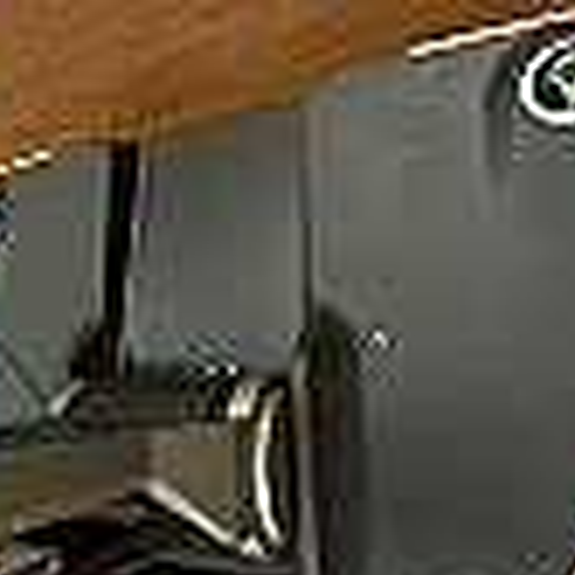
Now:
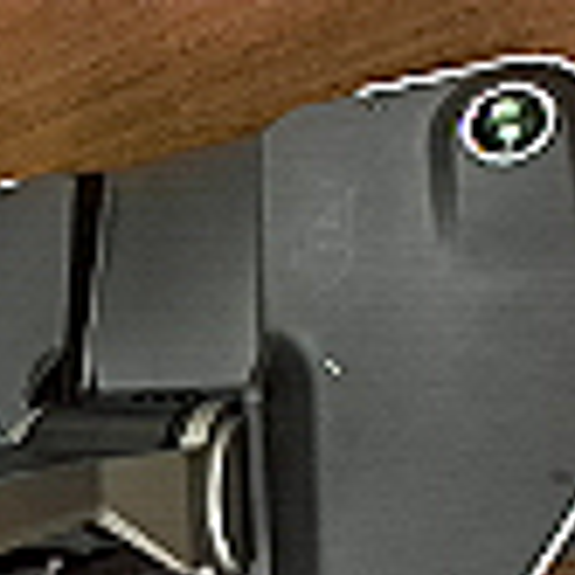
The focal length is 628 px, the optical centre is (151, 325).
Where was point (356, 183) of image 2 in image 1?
[407, 147]
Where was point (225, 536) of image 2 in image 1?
[272, 509]
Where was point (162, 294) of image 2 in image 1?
[201, 265]
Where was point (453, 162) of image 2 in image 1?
[511, 123]
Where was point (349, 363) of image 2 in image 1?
[398, 335]
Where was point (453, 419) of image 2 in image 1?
[509, 390]
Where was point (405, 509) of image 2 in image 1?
[456, 482]
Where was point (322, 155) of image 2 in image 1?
[370, 119]
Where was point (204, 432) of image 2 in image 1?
[249, 404]
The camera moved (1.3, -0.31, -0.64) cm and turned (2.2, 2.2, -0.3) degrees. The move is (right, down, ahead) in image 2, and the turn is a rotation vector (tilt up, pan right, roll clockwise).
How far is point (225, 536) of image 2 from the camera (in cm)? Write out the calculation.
Match in image 1: (272, 509)
Lens distortion: small
Corrected for the turn = (272, 509) rotated by (-2.2, -2.2, 0.3) degrees = (247, 535)
Disparity in x = 247 − 225 = 22 px
Pixels from centre = 247 − 151 = 96 px
Depth = (focal length × move right − pixels from centre × move ahead) / disparity = (628 × 1.3 − 96 × (-0.64)) / 22 = (816.4 − (-61.44)) / 22 = 877.84 / 22 = 39.9 cm
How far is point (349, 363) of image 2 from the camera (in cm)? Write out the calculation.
Match in image 1: (398, 335)
Lens distortion: small
Corrected for the turn = (398, 335) rotated by (-2.2, -2.2, 0.3) degrees = (371, 360)
Disparity in x = 371 − 349 = 22 px
Pixels from centre = 371 − 151 = 220 px
Depth = (focal length × move right − pixels from centre × move ahead) / disparity = (628 × 1.3 − 220 × (-0.64)) / 22 = (816.4 − (-140.8)) / 22 = 957.2 / 22 = 43.5 cm
